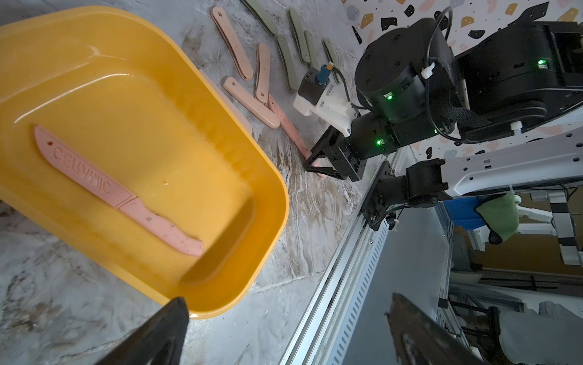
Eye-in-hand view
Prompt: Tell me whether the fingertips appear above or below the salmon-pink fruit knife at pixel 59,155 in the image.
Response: The fingertips appear below the salmon-pink fruit knife at pixel 59,155 in the image.

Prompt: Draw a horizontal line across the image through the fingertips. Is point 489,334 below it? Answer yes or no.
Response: Yes.

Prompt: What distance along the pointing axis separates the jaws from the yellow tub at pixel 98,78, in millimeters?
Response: Estimated 157 millimeters.

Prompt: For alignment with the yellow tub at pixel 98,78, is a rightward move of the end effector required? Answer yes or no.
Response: No.

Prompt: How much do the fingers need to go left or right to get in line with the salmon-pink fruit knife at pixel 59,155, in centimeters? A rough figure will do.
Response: For the salmon-pink fruit knife at pixel 59,155: 19 centimeters left.

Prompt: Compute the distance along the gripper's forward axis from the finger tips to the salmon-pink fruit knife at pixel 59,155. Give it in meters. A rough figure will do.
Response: That'd be 0.10 meters.

